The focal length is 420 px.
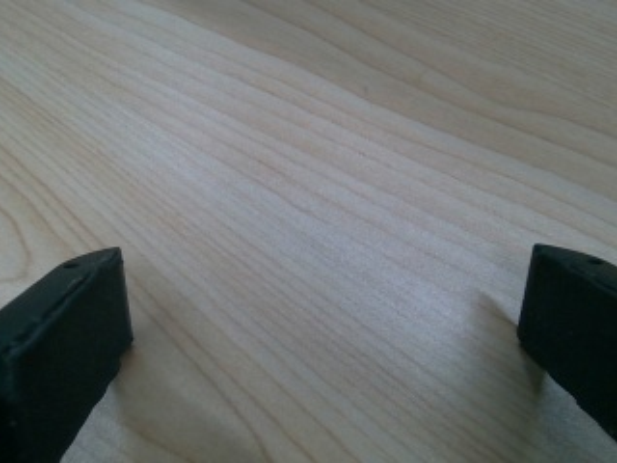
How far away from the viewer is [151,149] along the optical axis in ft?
0.392

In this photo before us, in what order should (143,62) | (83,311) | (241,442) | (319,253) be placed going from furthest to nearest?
(143,62) → (319,253) → (241,442) → (83,311)

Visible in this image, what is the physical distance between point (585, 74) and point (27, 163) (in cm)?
17.5

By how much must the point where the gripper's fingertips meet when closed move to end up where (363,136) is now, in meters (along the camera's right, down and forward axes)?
(0.013, -0.035, 0.012)

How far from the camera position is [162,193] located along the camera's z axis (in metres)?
0.113

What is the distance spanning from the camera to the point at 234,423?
0.291 ft

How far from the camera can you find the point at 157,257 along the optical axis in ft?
0.343

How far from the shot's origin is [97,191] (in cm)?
11.2

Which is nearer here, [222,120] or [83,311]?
[83,311]

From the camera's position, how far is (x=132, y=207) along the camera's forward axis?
0.364ft

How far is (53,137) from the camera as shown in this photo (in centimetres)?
12.0

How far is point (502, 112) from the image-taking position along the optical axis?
13.1 cm

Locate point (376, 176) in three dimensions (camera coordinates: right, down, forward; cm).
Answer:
(1.9, -1.5, 11.9)

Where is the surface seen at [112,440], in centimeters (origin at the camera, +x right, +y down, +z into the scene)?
(-4.1, 4.4, 8.6)

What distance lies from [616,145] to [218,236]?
118mm

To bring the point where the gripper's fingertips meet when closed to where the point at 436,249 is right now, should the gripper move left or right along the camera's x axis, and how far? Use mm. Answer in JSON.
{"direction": "right", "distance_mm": 30}

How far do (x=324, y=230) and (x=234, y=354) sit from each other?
3.9cm

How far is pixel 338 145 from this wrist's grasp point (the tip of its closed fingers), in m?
0.034

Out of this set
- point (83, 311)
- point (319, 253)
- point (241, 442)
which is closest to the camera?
point (83, 311)

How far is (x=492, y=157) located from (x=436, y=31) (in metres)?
0.054

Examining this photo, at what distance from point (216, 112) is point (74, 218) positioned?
51 millimetres

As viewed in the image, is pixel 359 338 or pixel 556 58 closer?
pixel 359 338

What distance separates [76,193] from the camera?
0.367ft

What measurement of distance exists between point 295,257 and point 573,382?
6.2 cm

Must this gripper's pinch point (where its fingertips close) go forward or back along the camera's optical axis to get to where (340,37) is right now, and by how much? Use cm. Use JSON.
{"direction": "forward", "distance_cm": 3.2}

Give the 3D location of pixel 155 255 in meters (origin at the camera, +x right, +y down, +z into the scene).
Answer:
(-0.039, 0.006, 0.105)

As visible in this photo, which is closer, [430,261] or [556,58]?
[430,261]
